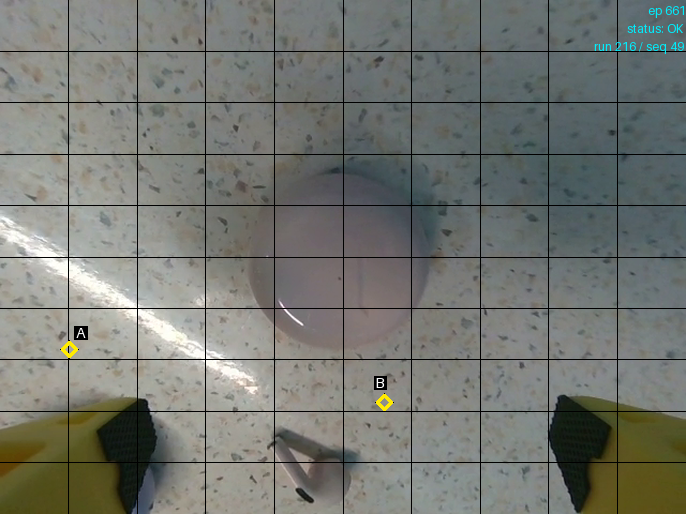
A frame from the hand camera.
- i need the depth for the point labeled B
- 5.8 inches.
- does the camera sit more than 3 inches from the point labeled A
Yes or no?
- Yes.
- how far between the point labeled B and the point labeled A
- 4.1 inches.
